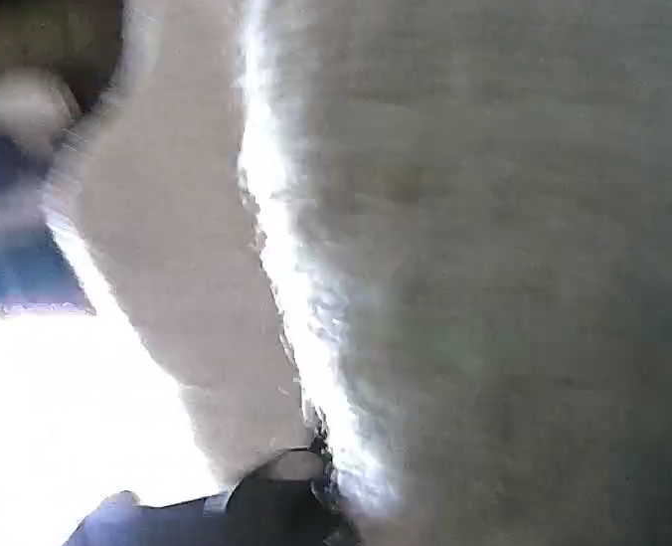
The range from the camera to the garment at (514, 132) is 5.8 centimetres.
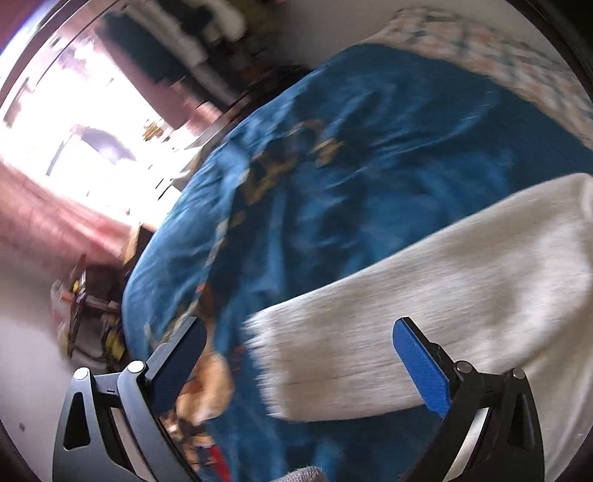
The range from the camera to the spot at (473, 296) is 16.9 centimetres.
